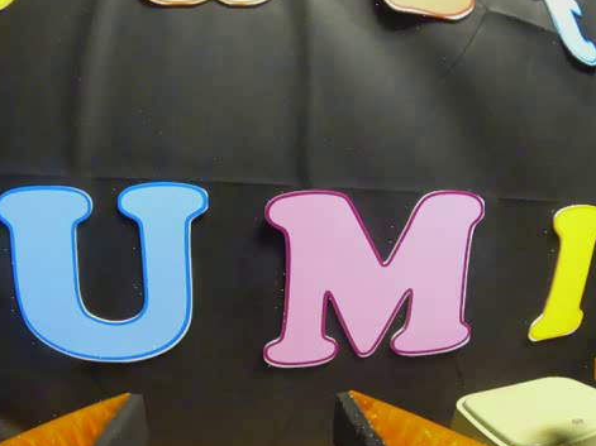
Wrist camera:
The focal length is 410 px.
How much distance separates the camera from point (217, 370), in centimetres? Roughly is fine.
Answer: 58 centimetres
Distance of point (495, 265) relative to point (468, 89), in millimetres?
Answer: 341 millimetres
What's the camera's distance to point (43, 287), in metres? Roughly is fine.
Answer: 0.51 metres
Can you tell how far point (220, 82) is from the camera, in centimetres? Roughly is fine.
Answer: 56 centimetres
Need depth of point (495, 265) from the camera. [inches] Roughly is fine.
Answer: 25 inches
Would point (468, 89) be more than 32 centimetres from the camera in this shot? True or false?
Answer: True
